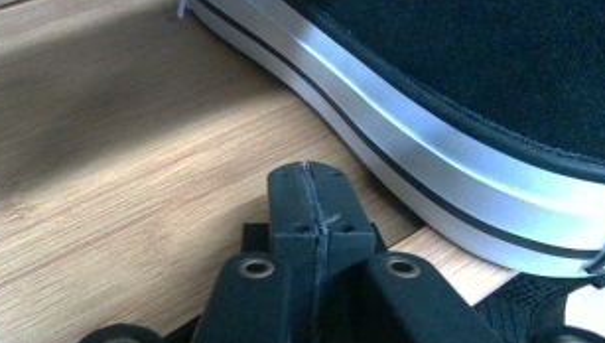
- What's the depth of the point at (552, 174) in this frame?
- That's 83 millimeters.
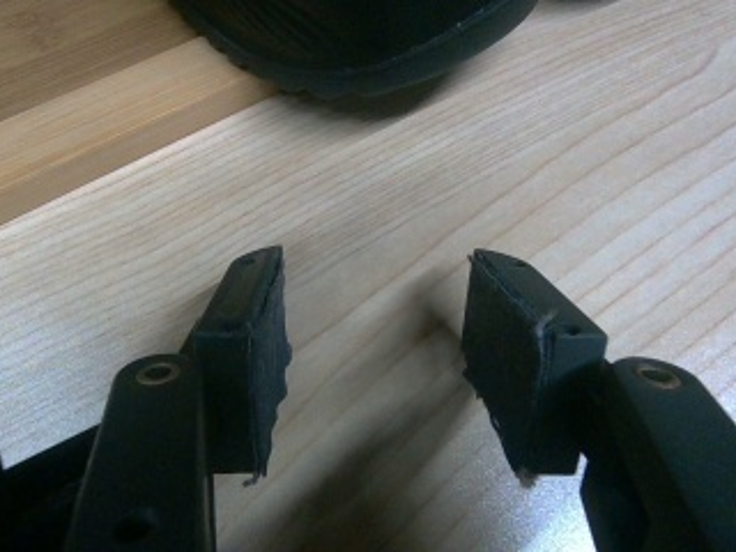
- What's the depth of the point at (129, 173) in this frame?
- That's 124 millimeters.
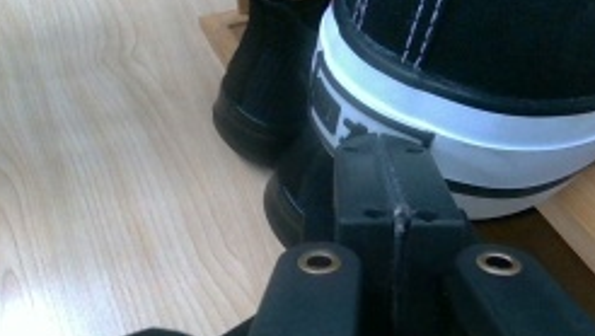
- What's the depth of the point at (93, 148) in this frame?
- That's 395 millimeters.
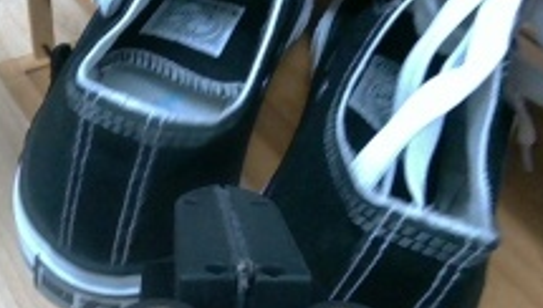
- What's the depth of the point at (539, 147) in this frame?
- That's 282 millimeters.
